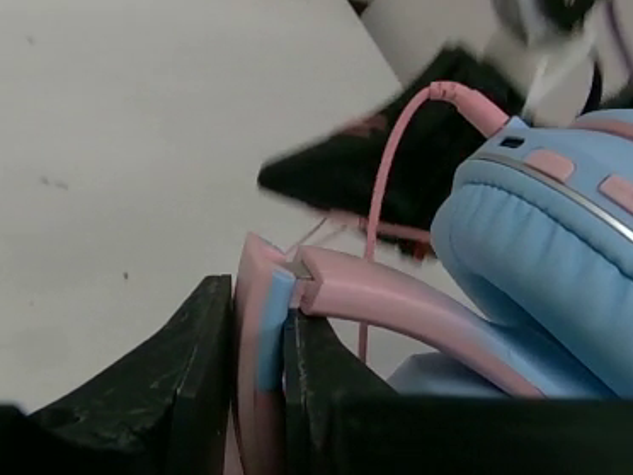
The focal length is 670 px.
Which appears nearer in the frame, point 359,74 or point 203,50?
point 203,50

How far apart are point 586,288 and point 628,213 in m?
0.014

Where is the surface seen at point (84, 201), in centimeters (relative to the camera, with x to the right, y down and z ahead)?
(-19.5, -3.0, 55.1)

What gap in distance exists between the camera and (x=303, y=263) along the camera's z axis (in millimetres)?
123

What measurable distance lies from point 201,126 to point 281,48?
218mm

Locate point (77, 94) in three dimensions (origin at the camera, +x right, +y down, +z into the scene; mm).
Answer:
(-223, -133, 611)

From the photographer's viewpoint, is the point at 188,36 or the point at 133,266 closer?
the point at 133,266

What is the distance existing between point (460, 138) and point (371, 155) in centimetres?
4.4

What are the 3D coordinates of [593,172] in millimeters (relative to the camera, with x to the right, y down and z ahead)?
(48, -11, 117)

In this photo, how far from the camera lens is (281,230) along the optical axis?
0.662 metres

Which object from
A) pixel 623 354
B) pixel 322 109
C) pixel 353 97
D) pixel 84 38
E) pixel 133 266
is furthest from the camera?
pixel 353 97

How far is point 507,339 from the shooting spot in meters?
0.121

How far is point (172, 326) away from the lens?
0.114 metres

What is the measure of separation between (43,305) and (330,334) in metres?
0.424

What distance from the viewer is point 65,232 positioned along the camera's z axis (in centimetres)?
52.5

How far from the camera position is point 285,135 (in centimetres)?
75.1

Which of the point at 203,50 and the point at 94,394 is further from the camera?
the point at 203,50

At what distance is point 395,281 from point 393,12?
0.985 metres

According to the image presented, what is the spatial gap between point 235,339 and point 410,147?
227 mm

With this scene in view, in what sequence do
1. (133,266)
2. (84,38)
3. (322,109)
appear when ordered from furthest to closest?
(322,109) → (84,38) → (133,266)

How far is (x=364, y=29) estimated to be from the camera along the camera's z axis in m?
1.000

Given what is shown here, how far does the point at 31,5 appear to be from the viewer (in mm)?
639

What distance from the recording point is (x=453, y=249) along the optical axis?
5.29 inches
